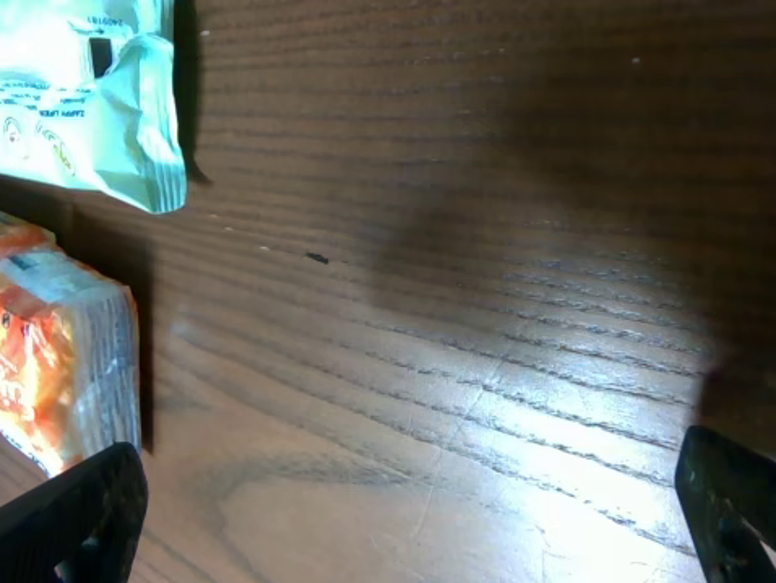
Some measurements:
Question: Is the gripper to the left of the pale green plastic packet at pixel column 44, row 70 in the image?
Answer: no

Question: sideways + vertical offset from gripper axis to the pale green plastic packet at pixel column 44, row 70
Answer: left 92 mm, then up 67 mm

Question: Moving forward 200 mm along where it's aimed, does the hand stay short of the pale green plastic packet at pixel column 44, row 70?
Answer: no

